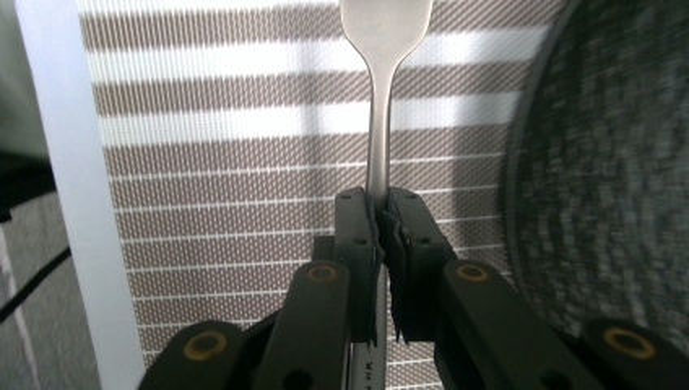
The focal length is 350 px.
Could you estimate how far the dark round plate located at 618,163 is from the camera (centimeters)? 13.1cm.
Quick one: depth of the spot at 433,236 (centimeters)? 7.8cm.
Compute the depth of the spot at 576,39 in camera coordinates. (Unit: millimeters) 111mm.
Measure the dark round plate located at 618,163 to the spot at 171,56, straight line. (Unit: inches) 6.6in.
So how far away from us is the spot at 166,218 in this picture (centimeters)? 14.0cm.
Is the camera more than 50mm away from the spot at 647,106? Yes.
